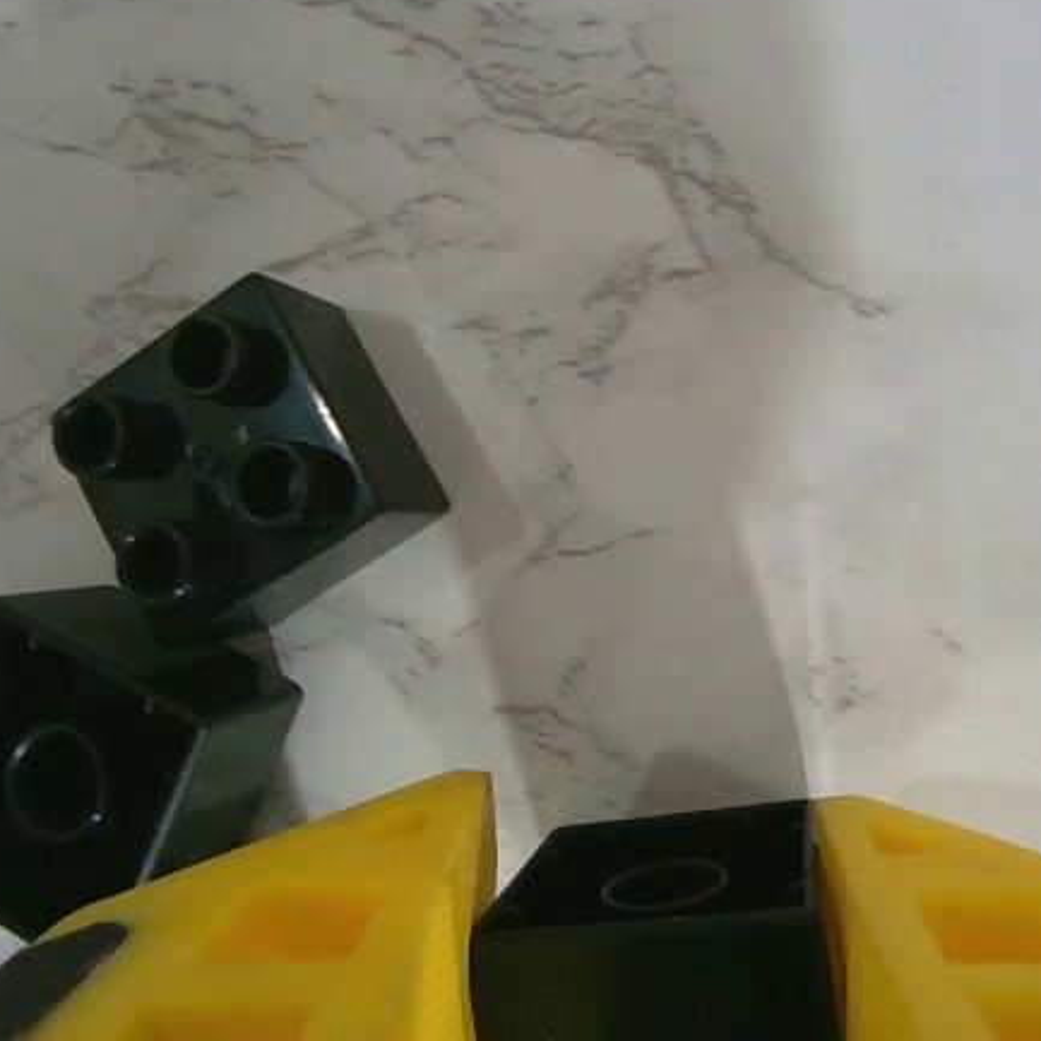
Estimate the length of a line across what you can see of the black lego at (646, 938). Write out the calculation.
Actual span ≈ 2.9 cm
Edges: (470, 959), (821, 919)
Span in pixels = √((821 − 470)² + (959 − 919)²) = 353 px
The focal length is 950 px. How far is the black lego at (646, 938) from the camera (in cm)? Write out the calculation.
Depth = focal length × actual span / span in pixels = 950 × 2.9 / 353 = 7.8 cm
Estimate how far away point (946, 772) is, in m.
0.107
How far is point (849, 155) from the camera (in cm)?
11.2
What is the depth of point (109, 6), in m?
0.132
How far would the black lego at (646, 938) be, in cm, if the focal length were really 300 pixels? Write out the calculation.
Depth = focal length × actual span / span in pixels = 300 × 2.9 / 353 = 2.5 cm
